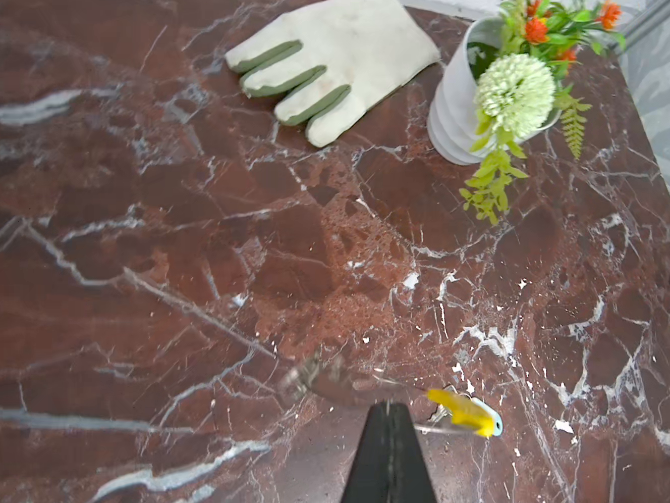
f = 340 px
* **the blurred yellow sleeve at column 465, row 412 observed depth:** 13.4 inches
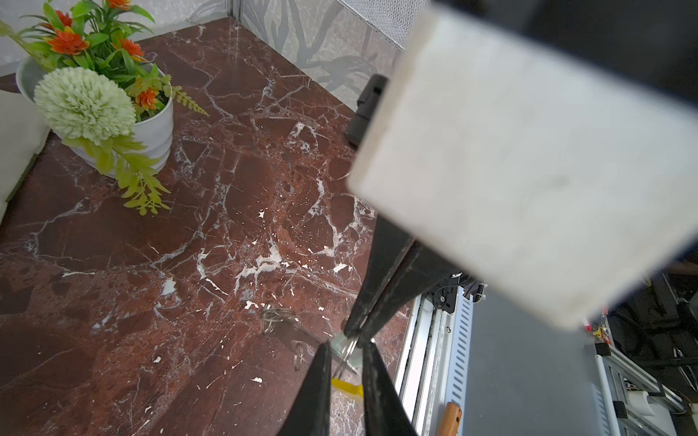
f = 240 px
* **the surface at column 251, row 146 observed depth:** 18.6 inches
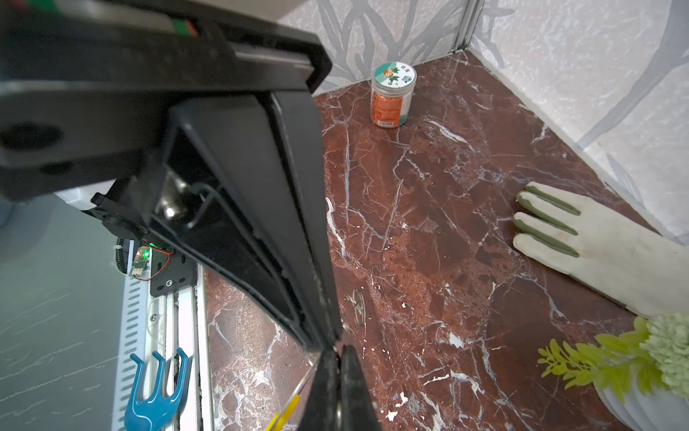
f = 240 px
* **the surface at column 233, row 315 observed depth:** 14.7 inches
